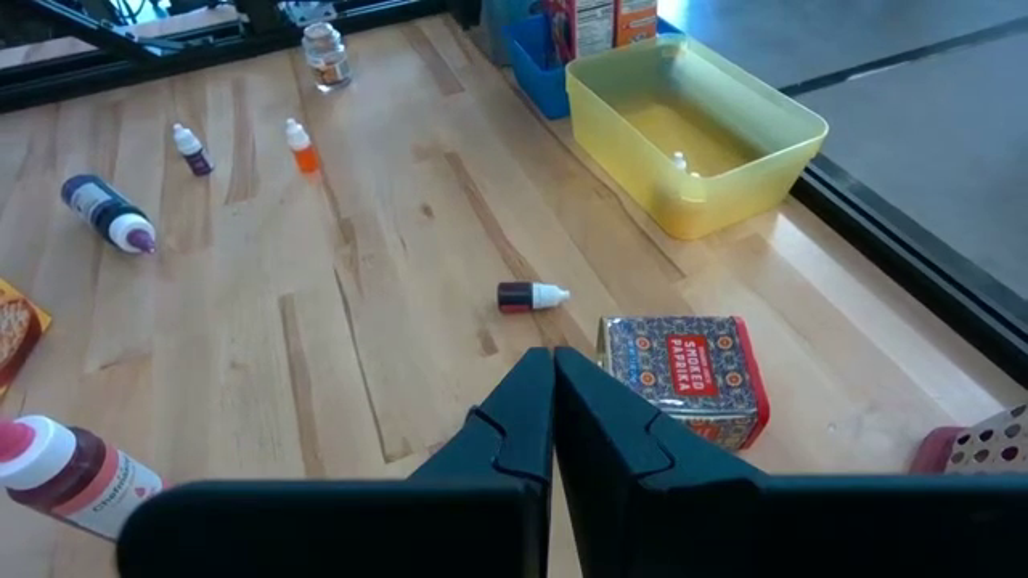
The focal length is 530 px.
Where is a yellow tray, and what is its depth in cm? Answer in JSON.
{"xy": [665, 101], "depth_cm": 50.4}
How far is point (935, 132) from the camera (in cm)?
177.8
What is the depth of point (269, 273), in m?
0.401
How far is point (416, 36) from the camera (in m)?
0.643
